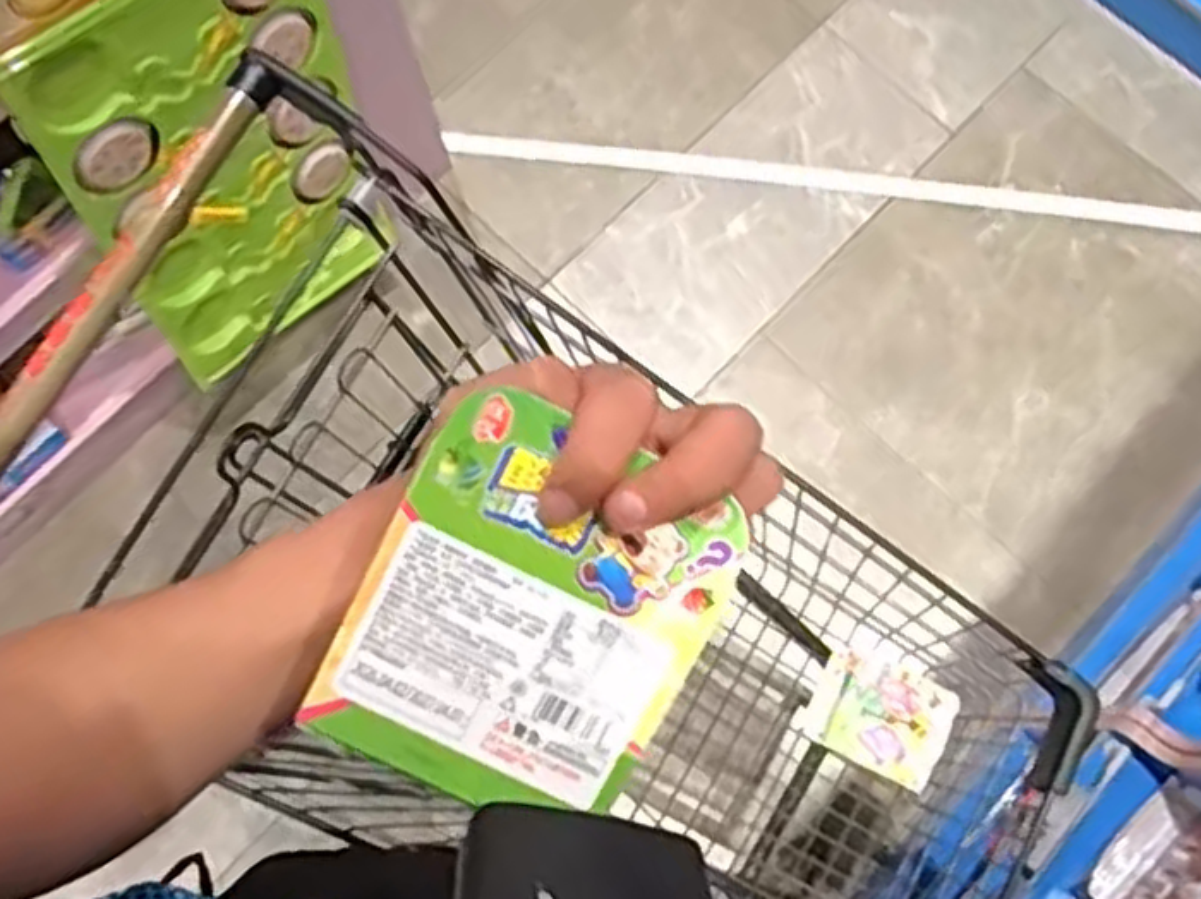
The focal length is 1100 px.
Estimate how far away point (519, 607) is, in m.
0.329
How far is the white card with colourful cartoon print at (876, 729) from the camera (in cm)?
104.1
